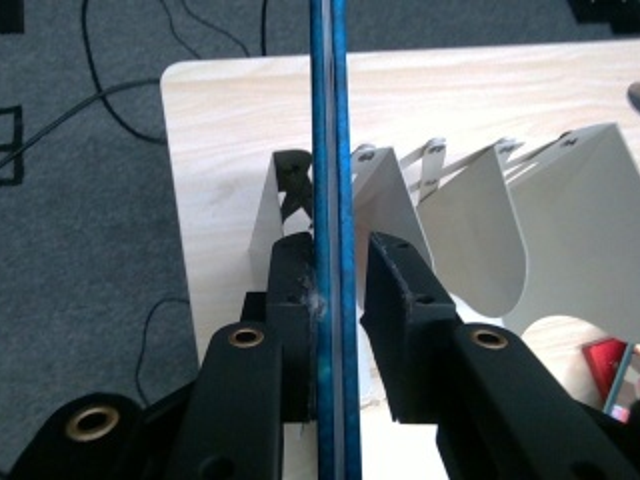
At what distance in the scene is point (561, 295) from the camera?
1.098 feet

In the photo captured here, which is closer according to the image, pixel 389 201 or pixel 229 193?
pixel 389 201

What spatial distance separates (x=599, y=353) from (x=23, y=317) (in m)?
1.001

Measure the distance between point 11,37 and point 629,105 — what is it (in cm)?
129.4

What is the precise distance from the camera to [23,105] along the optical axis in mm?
1002

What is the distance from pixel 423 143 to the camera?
0.443 meters

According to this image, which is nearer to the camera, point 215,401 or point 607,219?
point 215,401

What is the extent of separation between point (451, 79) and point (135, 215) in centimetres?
77.6

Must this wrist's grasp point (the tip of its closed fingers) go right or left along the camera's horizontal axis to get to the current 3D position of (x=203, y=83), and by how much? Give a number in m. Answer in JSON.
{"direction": "left", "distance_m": 0.115}

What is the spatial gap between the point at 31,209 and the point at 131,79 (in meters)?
0.403

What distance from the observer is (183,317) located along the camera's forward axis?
0.950 m

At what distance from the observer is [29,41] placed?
1.049 meters

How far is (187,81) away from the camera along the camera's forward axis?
0.401 metres

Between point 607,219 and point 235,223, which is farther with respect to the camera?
point 235,223

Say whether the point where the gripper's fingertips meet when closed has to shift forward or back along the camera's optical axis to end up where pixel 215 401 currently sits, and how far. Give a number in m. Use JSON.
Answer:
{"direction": "back", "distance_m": 0.057}

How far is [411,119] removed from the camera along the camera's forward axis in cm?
44.8

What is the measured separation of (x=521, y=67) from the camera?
1.649 feet

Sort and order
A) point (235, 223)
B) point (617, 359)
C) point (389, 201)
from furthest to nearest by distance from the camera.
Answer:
point (617, 359), point (235, 223), point (389, 201)

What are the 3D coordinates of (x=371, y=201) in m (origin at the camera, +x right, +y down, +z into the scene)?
(0.033, -0.025, 0.285)

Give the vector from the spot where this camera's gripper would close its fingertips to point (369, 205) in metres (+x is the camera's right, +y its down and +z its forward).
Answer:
(0.027, -0.031, 0.176)

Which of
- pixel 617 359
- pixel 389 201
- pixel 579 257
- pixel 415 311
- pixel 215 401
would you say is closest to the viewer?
pixel 215 401

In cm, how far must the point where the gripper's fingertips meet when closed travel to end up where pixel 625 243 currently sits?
24.7

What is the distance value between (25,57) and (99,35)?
185 mm

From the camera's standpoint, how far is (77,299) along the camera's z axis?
2.993ft

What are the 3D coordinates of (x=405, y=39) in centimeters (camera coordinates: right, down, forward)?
(25.9, -61.7, 133.9)

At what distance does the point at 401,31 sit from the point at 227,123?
1.142m

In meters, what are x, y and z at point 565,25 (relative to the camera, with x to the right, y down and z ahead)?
(0.837, -0.737, 1.512)
